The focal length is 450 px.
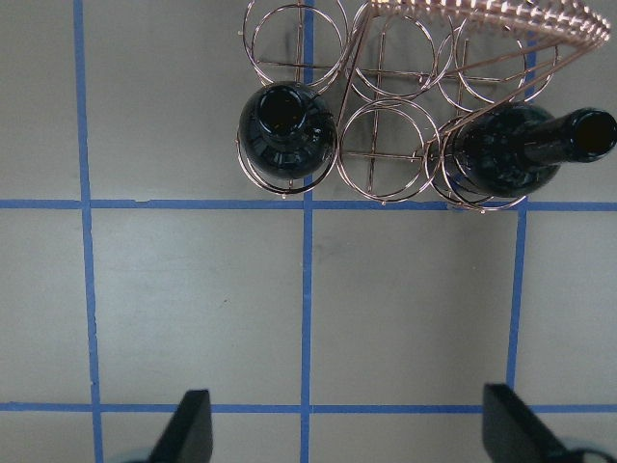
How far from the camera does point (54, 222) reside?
0.494 meters

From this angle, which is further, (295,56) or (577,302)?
(577,302)

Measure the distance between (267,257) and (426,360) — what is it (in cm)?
21.9

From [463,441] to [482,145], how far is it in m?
0.377

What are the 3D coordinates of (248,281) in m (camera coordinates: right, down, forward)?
(-0.075, 0.059, 0.504)

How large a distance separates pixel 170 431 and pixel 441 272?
1.400ft

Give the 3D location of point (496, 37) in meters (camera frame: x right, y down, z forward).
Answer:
(0.194, -0.203, 0.471)

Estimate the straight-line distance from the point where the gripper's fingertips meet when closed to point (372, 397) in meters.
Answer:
0.392

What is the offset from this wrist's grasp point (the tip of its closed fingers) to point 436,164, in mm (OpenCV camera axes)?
(93, -115, 221)

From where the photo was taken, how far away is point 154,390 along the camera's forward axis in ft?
1.703

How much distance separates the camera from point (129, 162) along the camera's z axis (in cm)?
48.7

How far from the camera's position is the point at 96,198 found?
49.2 centimetres

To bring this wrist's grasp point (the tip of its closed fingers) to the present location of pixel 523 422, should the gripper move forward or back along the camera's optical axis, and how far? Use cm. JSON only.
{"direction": "back", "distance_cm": 4.1}

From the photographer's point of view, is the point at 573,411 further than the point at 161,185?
Yes

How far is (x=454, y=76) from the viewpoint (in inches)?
18.61

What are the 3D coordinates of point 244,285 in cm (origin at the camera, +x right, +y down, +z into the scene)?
(-7.9, 6.5, 50.4)

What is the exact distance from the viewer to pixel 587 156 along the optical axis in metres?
0.239

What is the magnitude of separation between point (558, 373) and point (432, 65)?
38.2 cm

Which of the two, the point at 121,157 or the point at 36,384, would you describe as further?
the point at 36,384

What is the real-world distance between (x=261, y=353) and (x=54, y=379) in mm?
244

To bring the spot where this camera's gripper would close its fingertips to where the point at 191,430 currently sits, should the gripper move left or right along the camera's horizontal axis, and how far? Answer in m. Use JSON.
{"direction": "left", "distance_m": 0.044}

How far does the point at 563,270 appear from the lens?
504mm

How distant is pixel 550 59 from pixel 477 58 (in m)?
0.079

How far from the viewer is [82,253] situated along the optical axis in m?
0.499

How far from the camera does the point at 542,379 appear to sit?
52.0 centimetres
